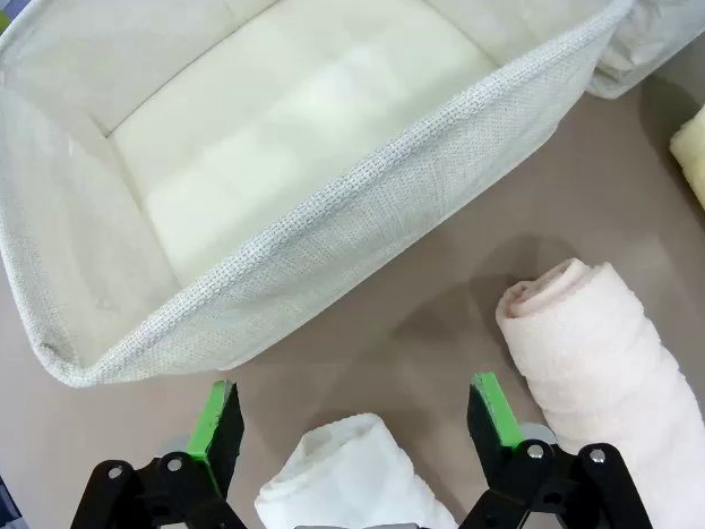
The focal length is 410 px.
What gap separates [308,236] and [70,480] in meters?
0.31

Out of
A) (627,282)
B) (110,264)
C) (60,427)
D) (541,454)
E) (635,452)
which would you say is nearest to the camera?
(541,454)

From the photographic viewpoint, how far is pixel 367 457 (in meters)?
0.18

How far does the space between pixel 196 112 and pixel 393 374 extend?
222mm

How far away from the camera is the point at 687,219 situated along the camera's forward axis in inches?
8.66

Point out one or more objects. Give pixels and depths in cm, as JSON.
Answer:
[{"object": "white towel", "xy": [357, 486], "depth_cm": 16.9}, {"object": "cream towel", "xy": [603, 368], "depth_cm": 16.0}]

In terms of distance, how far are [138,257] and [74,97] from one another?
12.8 centimetres

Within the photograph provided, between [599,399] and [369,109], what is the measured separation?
0.701 feet

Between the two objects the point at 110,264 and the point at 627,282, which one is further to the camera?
the point at 627,282

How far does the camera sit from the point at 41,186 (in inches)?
6.61

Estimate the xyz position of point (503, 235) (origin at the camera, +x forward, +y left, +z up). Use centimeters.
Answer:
(23.5, -9.0, 1.8)

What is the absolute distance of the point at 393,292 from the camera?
23.9cm

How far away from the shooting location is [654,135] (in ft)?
0.76

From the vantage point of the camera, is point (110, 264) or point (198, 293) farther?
point (110, 264)

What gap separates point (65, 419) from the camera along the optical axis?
0.834 ft

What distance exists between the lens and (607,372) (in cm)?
16.0

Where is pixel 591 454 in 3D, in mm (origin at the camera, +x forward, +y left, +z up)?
(82, -59, -46)

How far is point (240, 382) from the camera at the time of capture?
0.24 metres
